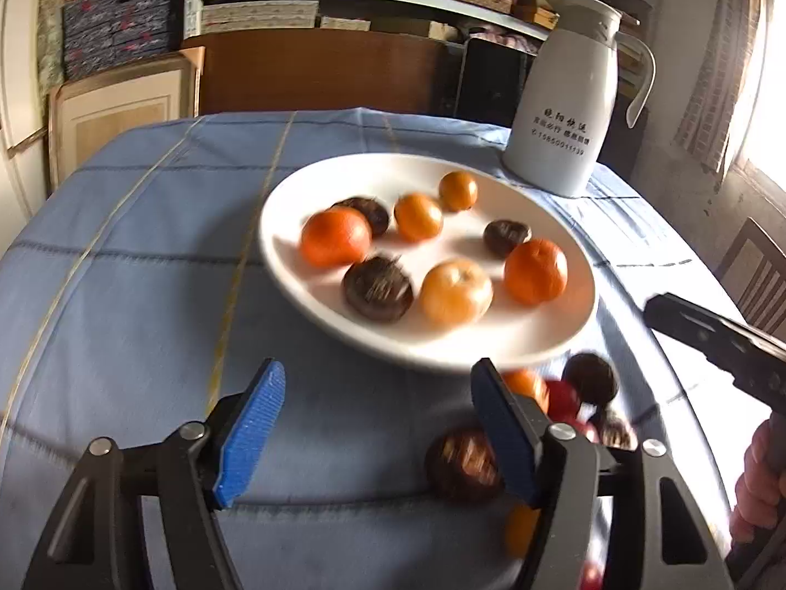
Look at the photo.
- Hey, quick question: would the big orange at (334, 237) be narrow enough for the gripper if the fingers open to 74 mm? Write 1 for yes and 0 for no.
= 1
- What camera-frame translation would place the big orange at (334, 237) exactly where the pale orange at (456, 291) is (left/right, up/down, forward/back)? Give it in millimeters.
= 69 to the right, 31 down and 13 back
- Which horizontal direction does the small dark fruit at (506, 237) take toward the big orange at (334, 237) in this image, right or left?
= left
